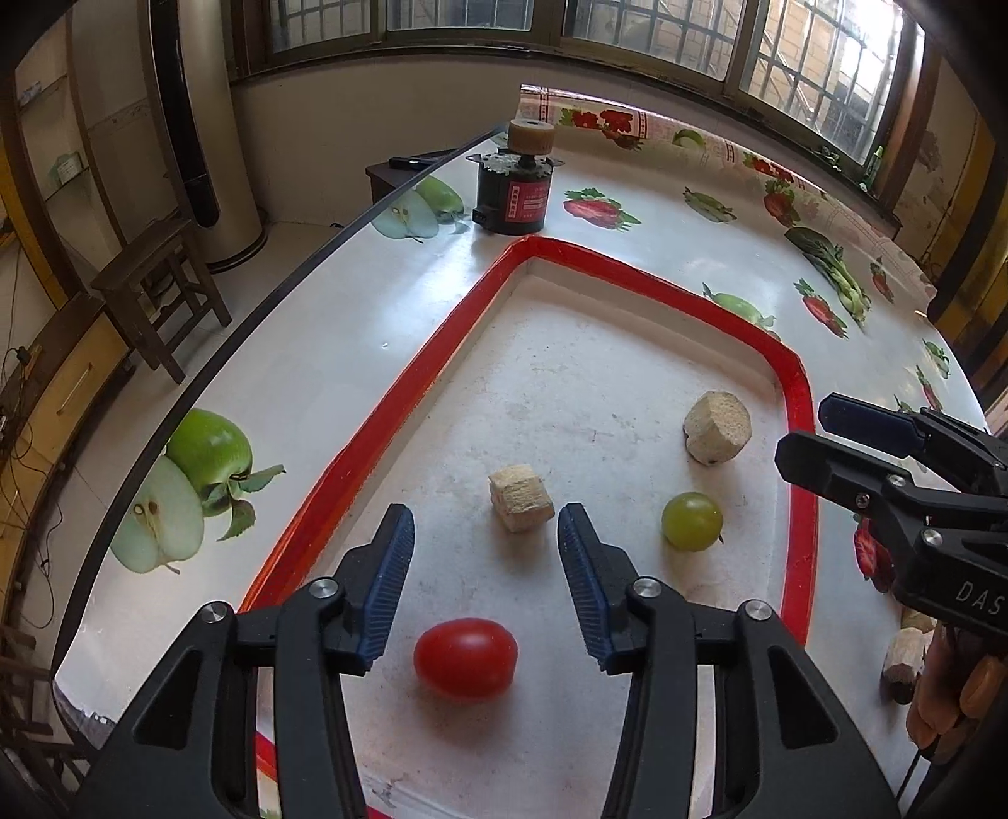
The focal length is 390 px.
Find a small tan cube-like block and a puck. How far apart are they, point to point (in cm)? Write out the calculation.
Small tan cube-like block: pixel (520, 498), depth ~ 13.9 cm
Puck: pixel (719, 436), depth ~ 15.3 cm
Offset across the image ~ 9.6 cm
Depth offset = 15.3 - 13.9 = 1.4 cm
Straight-line distance = sqrt(offset across the image**2 + depth offset**2) = sqrt(9.6**2 + 1.4**2) = 9.7 cm
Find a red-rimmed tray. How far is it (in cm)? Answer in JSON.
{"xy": [404, 391], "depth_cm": 16.1}
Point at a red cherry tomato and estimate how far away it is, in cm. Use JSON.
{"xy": [465, 657], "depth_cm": 10.2}
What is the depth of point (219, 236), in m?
1.32
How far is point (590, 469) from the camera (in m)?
0.17
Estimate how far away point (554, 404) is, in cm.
19.0
